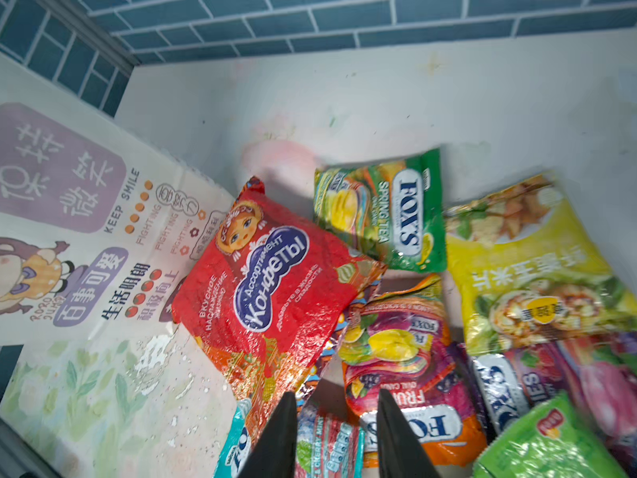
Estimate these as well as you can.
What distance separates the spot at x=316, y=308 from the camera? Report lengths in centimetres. 25.8cm
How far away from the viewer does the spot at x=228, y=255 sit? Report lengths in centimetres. 33.4cm
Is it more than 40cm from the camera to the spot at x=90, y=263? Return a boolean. false
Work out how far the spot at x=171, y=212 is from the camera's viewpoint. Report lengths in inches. 12.5in
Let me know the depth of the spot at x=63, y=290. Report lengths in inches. 10.2in
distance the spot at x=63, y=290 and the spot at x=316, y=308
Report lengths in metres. 0.236m
